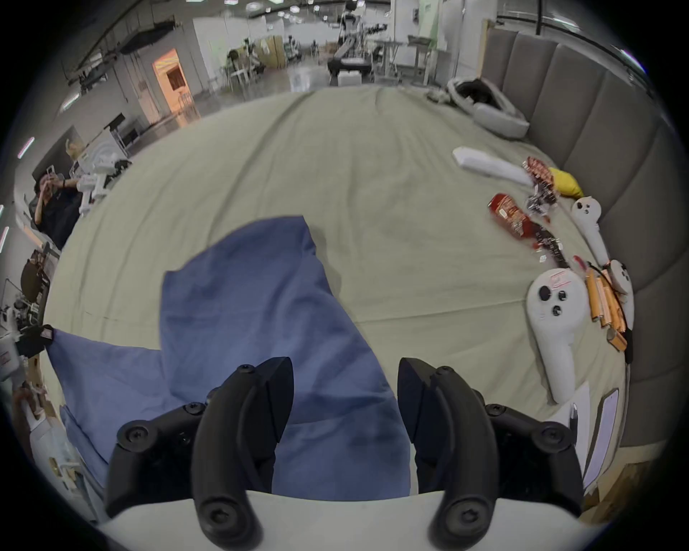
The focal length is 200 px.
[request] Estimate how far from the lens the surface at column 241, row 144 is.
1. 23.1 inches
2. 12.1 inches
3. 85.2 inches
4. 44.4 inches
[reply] 2
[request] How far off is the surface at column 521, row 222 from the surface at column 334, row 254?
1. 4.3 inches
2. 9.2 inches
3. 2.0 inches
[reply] 2
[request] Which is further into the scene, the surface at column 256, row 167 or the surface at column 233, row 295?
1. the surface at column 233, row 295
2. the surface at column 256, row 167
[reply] 2
